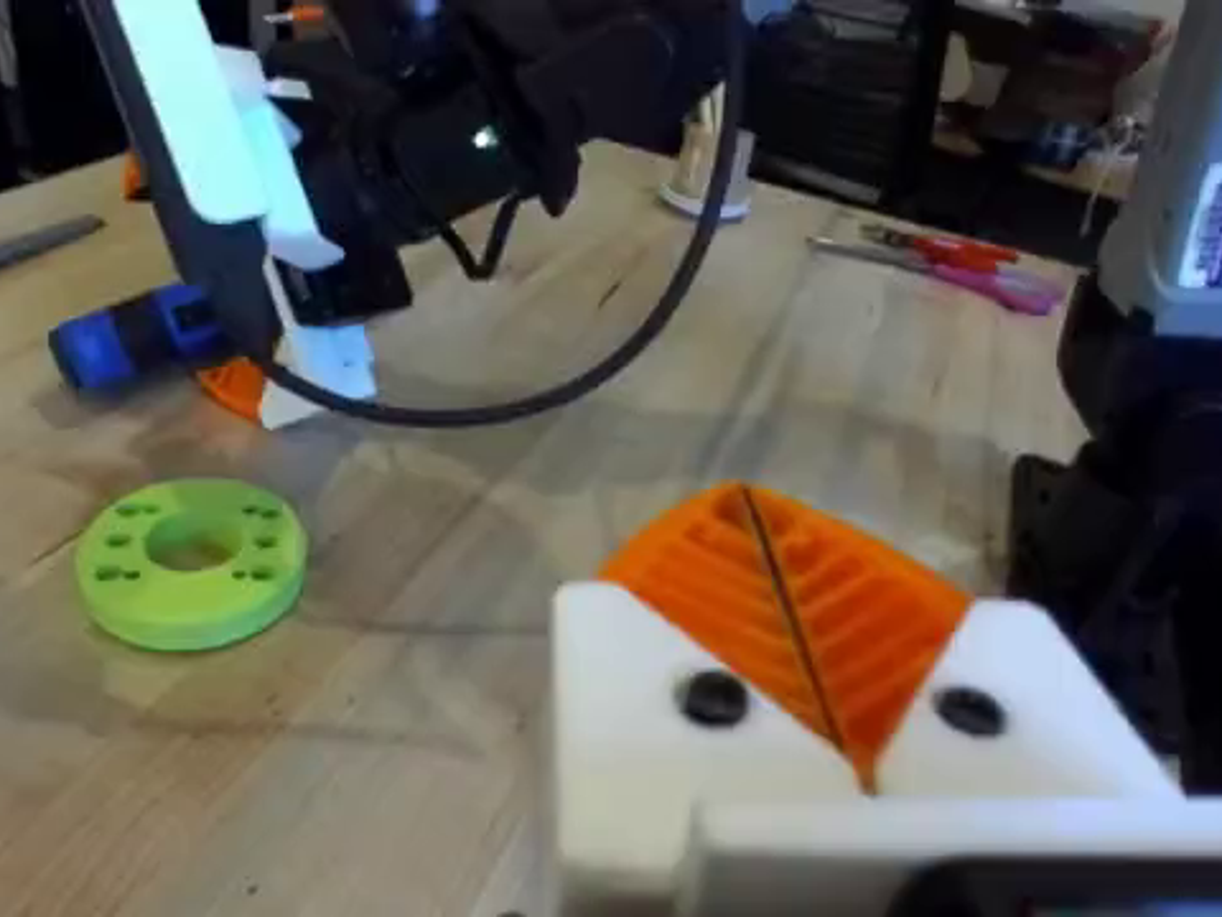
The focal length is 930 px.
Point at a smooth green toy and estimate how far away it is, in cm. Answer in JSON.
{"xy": [189, 551], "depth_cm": 39.6}
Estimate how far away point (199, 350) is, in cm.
49.9
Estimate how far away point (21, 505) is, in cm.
41.4
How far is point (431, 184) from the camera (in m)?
0.378
